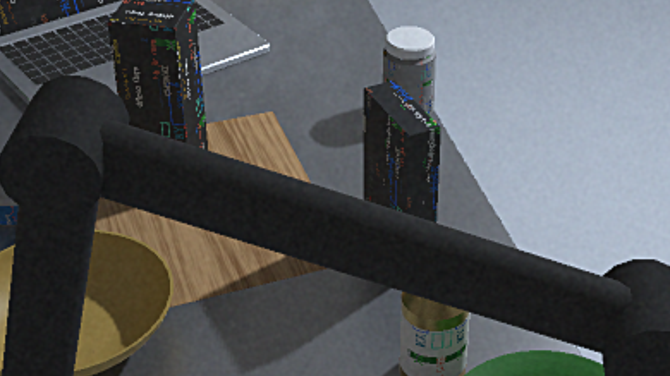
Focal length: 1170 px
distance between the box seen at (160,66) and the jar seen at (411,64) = 0.30 m.
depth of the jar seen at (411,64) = 1.38 m.
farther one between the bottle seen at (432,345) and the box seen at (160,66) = The box.
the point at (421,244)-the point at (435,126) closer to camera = The point at (421,244).
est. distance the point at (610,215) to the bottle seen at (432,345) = 1.37 m.
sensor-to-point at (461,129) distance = 2.58 m.
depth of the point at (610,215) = 2.33 m.
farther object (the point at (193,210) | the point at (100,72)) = The point at (100,72).
